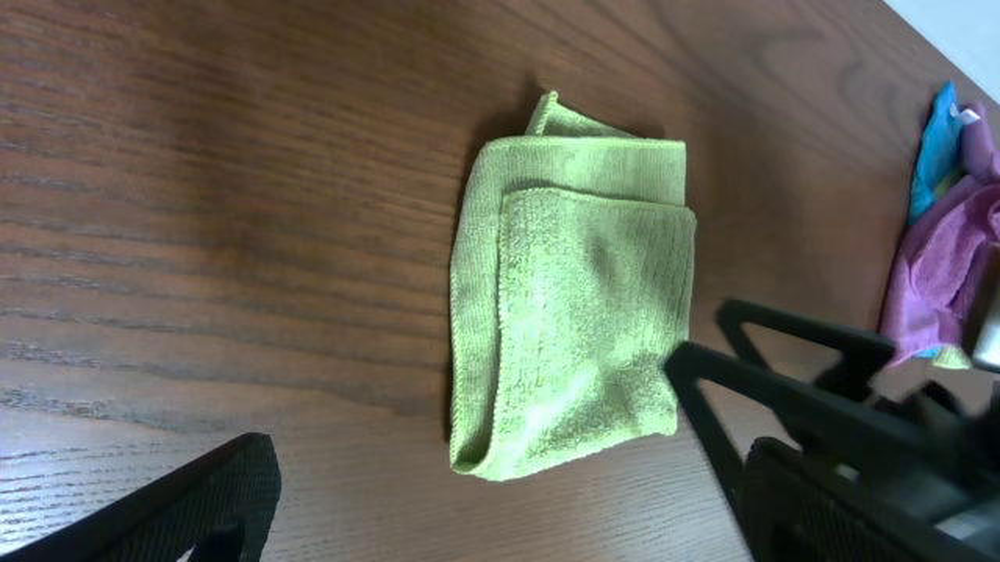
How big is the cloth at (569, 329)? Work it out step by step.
Real span ≈ 18.3 cm
Edge pixels: (564, 461), (578, 114)
Span in the image = √((578 - 564)² + (461 - 114)²) = 347 px
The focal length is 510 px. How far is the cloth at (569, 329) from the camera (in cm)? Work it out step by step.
Depth = focal length · real span / span in the image = 510 · 18.3 / 347 = 26.9 cm
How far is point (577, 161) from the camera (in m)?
0.261
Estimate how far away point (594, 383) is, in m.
0.281
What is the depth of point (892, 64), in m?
0.480
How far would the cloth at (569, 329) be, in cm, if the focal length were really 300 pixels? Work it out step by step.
Depth = focal length · real span / span in the image = 300 · 18.3 / 347 = 15.8 cm
